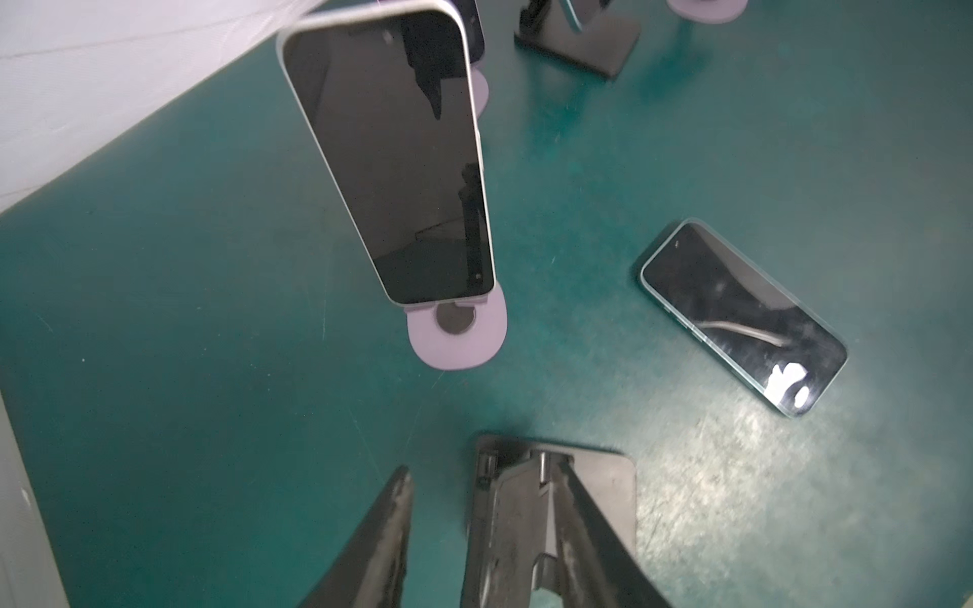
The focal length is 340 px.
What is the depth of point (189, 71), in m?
0.375
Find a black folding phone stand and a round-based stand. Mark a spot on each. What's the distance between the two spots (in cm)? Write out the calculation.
Black folding phone stand: at (583, 492), depth ≈ 7.9 cm
Round-based stand: at (461, 347), depth ≈ 27.8 cm
Offset in the image plane ≈ 4.0 cm
Depth offset = 27.8 - 7.9 = 19.9 cm
Total distance = √(offset in the image plane² + depth offset²) = √(4.0² + 19.9²) = 20.3 cm
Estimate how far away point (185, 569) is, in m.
0.252
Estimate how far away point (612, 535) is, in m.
0.068
